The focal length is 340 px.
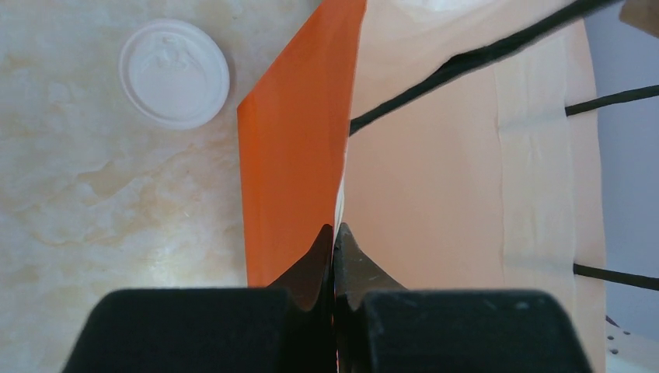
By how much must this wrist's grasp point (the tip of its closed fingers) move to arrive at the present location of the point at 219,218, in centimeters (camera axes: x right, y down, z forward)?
(-12.2, 1.5, 20.5)

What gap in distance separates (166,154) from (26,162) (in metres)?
0.105

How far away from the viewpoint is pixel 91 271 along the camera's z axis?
0.301 metres

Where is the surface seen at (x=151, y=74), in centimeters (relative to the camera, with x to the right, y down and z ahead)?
(-16.1, -9.8, 29.4)

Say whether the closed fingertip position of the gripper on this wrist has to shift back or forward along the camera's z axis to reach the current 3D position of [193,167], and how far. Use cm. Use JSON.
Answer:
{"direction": "forward", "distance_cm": 18.8}

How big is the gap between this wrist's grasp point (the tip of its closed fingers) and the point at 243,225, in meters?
0.237

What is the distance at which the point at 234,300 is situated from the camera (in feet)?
0.109

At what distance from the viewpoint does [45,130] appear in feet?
0.909

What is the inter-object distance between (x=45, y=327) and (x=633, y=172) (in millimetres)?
911

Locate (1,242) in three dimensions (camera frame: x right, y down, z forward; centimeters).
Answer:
(-27.1, 4.5, 27.0)

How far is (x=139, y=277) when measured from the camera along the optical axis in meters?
0.321

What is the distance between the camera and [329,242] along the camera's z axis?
0.117 m

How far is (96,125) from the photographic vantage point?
11.57 inches

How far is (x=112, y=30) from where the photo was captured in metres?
0.294

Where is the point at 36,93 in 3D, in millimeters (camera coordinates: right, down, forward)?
(-245, -76, 272)

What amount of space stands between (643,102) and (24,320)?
938mm

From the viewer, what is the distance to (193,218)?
341 millimetres

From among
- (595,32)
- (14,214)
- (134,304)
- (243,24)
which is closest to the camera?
(134,304)

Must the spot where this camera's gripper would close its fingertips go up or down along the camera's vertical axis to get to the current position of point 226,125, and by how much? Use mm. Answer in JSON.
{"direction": "up", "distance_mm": 83}

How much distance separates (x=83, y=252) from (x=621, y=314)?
92.8 centimetres

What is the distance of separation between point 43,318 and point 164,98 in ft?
0.713

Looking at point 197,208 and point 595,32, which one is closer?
point 197,208

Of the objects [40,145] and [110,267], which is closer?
[40,145]

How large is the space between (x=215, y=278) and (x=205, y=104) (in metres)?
0.180

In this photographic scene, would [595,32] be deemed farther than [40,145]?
Yes

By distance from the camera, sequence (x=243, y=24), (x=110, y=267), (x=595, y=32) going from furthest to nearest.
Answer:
(x=595, y=32), (x=243, y=24), (x=110, y=267)

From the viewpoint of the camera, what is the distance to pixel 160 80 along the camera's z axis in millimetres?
298
